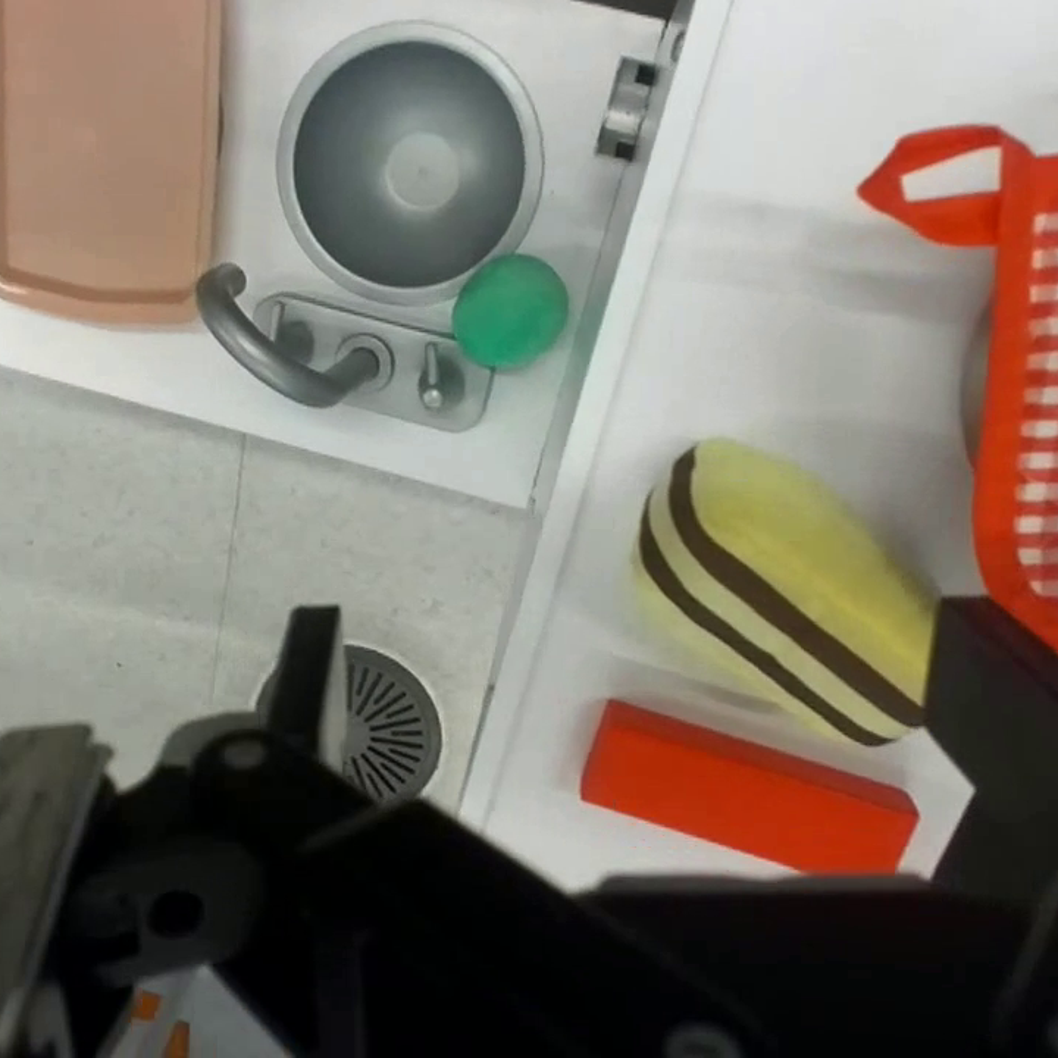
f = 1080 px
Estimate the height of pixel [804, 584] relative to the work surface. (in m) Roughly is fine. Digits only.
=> 0.05
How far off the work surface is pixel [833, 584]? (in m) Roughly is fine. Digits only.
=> 0.05
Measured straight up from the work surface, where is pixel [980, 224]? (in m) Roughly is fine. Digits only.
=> 0.06
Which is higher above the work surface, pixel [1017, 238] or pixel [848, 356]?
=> pixel [1017, 238]
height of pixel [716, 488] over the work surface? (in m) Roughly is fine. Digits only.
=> 0.04
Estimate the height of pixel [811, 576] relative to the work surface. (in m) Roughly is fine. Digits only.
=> 0.05
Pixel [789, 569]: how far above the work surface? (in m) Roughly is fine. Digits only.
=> 0.05
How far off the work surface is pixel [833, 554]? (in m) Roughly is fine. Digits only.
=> 0.05
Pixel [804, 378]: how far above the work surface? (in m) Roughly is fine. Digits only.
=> 0.00
